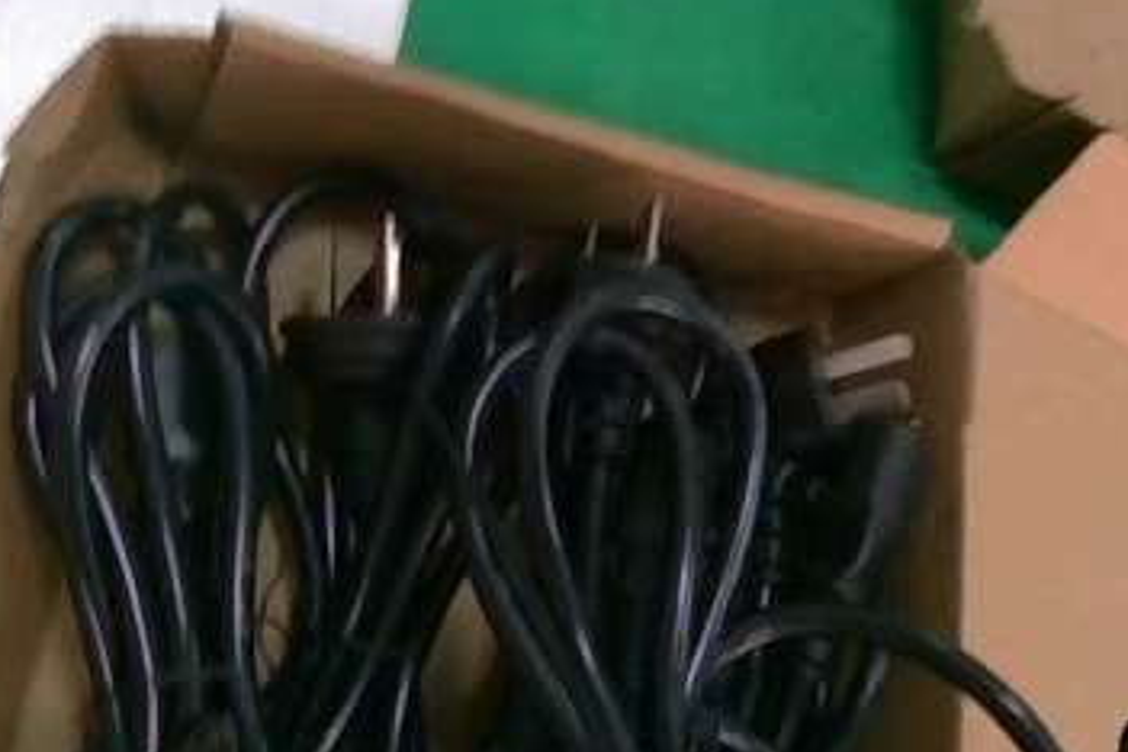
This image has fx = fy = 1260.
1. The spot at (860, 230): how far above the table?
It's 51mm up.
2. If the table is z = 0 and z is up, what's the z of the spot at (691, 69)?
Its height is 0mm.
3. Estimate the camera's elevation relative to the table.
It's 285mm up.
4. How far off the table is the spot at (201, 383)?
Its height is 29mm.
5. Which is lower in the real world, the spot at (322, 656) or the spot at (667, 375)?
It's the spot at (322, 656).
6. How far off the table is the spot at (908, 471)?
Its height is 51mm.
